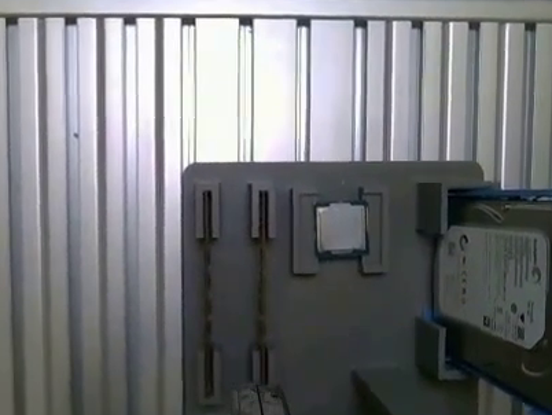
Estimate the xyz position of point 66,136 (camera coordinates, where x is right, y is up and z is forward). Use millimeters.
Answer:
(-142, 48, 358)

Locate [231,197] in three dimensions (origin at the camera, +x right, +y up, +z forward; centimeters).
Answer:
(-3.0, 0.7, 36.5)

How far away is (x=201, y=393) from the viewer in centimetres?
34.6

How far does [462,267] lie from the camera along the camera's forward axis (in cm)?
34.5

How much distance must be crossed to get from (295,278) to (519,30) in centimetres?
23.1

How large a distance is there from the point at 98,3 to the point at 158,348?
9.37 inches

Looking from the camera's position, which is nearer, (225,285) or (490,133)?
(225,285)

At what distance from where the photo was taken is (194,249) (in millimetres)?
363

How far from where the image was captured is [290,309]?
37.2 centimetres

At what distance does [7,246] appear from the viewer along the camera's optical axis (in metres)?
0.351

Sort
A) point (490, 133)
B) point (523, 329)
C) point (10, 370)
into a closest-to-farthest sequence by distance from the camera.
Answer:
point (523, 329), point (10, 370), point (490, 133)

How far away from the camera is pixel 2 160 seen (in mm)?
351

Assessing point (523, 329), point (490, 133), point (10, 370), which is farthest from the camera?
point (490, 133)

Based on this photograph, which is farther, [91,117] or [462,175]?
[462,175]

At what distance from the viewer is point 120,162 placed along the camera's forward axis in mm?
362

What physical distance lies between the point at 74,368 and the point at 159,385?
60 mm

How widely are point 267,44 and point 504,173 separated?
0.618 ft

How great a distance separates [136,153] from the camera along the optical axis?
364 mm

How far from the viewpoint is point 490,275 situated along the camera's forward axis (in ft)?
1.028

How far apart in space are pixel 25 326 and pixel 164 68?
201mm

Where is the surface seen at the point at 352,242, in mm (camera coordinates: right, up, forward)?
(50, -24, 366)

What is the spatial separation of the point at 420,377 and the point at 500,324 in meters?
0.100
